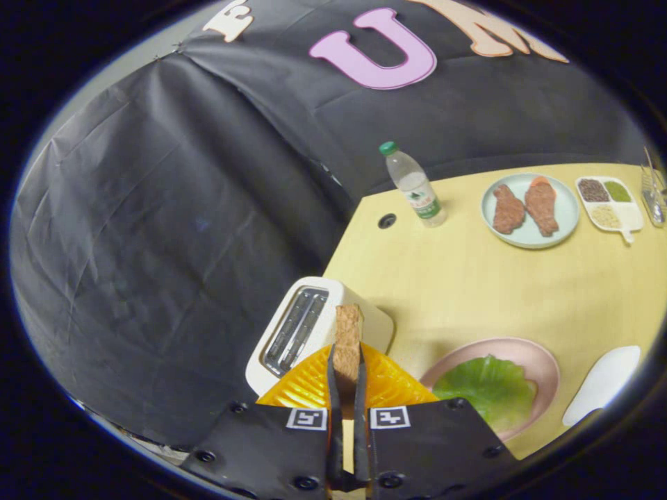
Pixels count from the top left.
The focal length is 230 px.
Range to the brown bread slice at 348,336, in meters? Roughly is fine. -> I'd estimate 0.13 meters.
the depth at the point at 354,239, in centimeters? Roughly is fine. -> Somewhere near 62 centimeters.
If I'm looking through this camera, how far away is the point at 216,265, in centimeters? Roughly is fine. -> Its depth is about 60 centimeters.
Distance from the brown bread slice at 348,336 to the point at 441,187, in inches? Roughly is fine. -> Roughly 21 inches in a straight line.
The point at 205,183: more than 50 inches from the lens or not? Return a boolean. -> false
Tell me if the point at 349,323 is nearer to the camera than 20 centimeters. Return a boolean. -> true
